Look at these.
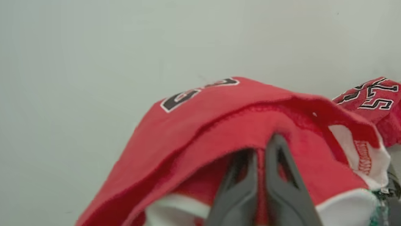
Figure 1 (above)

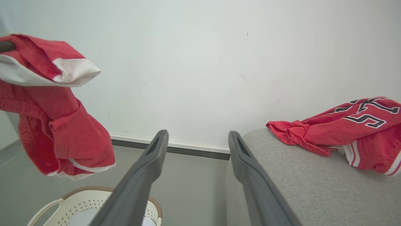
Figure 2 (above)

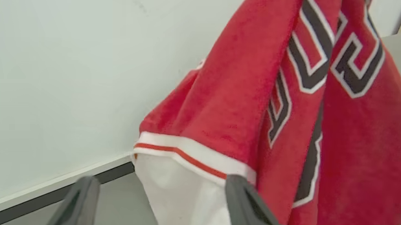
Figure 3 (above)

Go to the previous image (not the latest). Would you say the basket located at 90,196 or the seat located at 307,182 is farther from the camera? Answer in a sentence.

In terms of distance to the camera, between the basket located at 90,196 and the seat located at 307,182 the larger belongs to the basket.

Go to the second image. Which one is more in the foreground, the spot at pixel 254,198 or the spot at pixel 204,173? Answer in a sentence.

Of the two, the spot at pixel 254,198 and the spot at pixel 204,173, the one nearest the camera is the spot at pixel 254,198.

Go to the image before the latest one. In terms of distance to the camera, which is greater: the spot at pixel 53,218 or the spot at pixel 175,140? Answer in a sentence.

When the spot at pixel 53,218 and the spot at pixel 175,140 are compared by camera distance, the farther is the spot at pixel 175,140.

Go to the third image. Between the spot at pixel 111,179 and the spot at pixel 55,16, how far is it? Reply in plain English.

Straight-line distance, the spot at pixel 55,16 to the spot at pixel 111,179: 423 mm.

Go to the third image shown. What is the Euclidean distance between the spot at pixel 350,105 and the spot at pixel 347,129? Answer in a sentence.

From the spot at pixel 350,105 to the spot at pixel 347,129 it is 15 mm.

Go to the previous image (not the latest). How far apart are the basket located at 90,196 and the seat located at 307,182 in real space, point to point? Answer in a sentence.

The Euclidean distance from the basket located at 90,196 to the seat located at 307,182 measures 579 mm.

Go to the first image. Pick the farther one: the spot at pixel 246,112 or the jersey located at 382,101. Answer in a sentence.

Ranking the spot at pixel 246,112 and the jersey located at 382,101 by depth, the farther comes out as the jersey located at 382,101.

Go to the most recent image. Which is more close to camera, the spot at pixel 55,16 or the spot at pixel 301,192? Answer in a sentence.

The spot at pixel 55,16 and the spot at pixel 301,192 differ in depth, and the closer of them is the spot at pixel 301,192.

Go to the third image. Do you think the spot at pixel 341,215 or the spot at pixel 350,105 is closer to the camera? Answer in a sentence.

Comparing the spot at pixel 341,215 with the spot at pixel 350,105, the nearer to the camera is the spot at pixel 350,105.

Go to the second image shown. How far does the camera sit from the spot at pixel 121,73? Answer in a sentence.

The z-distance from the camera to the spot at pixel 121,73 is 669 mm.

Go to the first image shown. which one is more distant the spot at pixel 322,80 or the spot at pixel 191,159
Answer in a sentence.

Comparing how far the spot at pixel 322,80 and the spot at pixel 191,159 are from the camera, the farther is the spot at pixel 322,80.

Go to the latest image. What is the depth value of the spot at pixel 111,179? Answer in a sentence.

Along the camera's viewing axis, the spot at pixel 111,179 is 804 mm out.

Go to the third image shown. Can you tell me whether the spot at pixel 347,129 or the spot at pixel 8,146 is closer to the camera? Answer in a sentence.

Between the spot at pixel 8,146 and the spot at pixel 347,129, the nearer to the camera turns out to be the spot at pixel 347,129.

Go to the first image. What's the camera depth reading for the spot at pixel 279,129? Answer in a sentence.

The spot at pixel 279,129 is at a depth of 108 mm.

